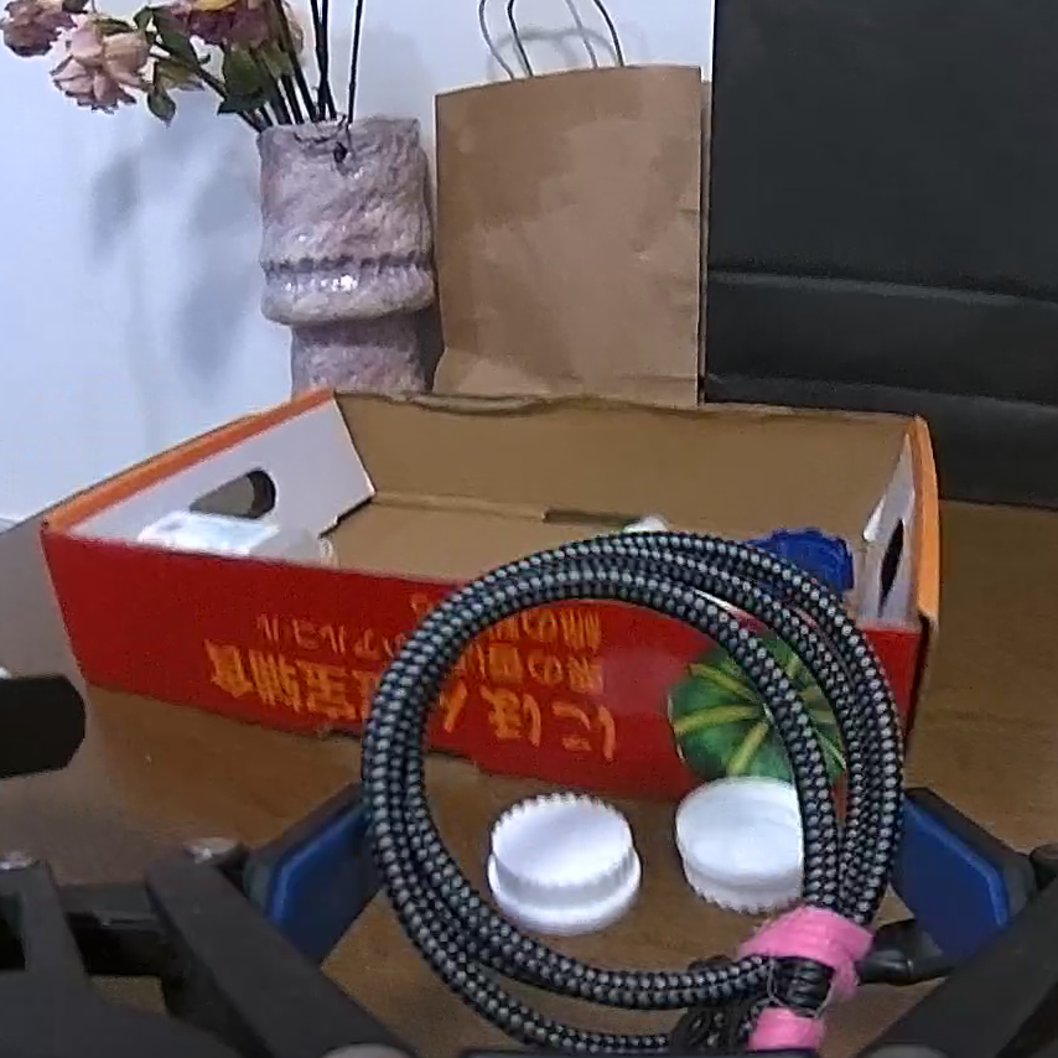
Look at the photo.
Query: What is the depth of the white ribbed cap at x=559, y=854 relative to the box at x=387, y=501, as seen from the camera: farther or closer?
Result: closer
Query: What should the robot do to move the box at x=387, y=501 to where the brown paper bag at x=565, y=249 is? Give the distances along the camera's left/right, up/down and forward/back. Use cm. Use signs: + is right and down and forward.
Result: +9.6, -17.7, +7.4
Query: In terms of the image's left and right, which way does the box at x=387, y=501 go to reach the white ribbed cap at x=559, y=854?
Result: right
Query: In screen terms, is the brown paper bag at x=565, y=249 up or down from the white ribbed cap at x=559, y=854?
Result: up
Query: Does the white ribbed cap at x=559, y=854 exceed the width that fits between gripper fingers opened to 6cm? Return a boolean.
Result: false
